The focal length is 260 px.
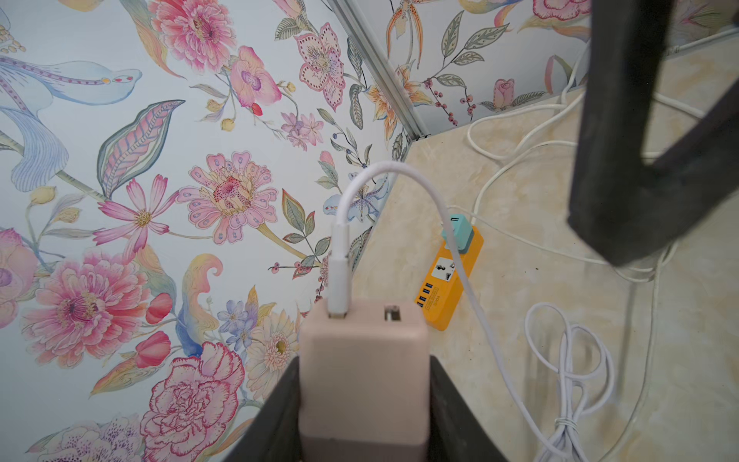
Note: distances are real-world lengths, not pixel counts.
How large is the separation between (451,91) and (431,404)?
73.8 cm

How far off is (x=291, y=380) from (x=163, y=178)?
41.6 cm

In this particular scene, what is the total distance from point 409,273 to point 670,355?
31.6cm

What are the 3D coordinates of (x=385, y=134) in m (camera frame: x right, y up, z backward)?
(0.055, 0.240, -0.730)

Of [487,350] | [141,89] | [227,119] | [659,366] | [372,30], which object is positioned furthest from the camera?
[372,30]

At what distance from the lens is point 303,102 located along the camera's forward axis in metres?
0.549

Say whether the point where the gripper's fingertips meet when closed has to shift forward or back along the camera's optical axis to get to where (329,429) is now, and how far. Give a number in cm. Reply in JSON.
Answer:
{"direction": "back", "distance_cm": 2.0}

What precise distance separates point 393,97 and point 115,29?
578 mm

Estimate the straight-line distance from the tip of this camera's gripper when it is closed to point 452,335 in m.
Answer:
0.314

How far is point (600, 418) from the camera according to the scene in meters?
0.240

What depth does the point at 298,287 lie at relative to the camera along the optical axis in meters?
0.517

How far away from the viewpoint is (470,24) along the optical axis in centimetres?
55.0

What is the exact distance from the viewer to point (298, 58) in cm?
54.7

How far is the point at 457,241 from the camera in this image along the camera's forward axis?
1.249ft

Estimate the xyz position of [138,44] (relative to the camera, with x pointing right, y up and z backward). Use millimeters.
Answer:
(-321, 240, -365)

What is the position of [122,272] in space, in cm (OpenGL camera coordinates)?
(-32.1, -5.8, -34.1)

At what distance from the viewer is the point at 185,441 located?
0.377m

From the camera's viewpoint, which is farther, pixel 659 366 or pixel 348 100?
pixel 348 100

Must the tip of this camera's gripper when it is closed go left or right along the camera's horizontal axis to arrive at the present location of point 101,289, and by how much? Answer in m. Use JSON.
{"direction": "left", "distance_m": 0.334}

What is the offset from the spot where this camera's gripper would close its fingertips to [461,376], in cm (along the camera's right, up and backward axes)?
(12.2, -13.0, -23.5)

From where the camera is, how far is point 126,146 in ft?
1.150

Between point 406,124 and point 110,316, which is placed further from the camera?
point 406,124

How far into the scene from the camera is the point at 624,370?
0.813 feet

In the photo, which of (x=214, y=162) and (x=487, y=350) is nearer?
(x=487, y=350)

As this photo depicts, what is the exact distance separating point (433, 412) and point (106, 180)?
1.486 ft

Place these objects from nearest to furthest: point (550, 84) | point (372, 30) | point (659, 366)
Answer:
point (659, 366) → point (550, 84) → point (372, 30)

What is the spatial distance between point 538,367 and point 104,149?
0.586 m
